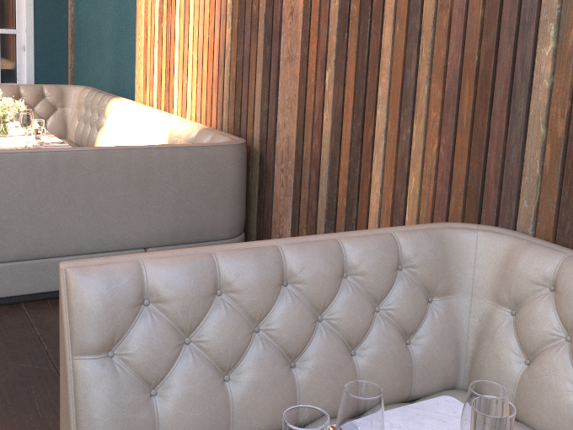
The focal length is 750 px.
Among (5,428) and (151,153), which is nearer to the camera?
(5,428)

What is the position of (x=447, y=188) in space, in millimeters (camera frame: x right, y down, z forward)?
(703, -117, 3277)

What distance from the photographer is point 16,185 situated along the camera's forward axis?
156 inches

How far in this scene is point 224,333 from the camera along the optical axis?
2.32 metres

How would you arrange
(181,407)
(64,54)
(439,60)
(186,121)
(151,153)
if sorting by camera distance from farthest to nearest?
1. (64,54)
2. (186,121)
3. (151,153)
4. (439,60)
5. (181,407)

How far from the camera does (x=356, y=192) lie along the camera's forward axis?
153 inches

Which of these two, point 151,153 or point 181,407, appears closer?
point 181,407

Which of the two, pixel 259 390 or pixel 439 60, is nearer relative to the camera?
pixel 259 390

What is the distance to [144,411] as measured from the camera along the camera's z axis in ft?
7.23

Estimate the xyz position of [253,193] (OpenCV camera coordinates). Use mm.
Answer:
(-220, -143, 4911)

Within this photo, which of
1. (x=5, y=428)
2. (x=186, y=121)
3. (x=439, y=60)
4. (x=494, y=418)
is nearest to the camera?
(x=494, y=418)

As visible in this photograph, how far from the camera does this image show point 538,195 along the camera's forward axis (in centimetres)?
286

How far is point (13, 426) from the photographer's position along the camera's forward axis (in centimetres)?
294

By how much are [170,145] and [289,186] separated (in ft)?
2.47

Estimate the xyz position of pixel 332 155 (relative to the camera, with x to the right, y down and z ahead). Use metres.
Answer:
(0.25, -0.32, 4.05)

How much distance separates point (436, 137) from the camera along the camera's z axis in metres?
3.30

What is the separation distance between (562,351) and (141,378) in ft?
4.45

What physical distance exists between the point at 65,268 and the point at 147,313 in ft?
0.90

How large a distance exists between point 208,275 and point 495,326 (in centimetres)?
108

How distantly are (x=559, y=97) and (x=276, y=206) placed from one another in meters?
2.26

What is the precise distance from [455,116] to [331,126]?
0.98m

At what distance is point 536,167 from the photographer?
9.30 ft

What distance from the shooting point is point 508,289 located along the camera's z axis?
2688 mm
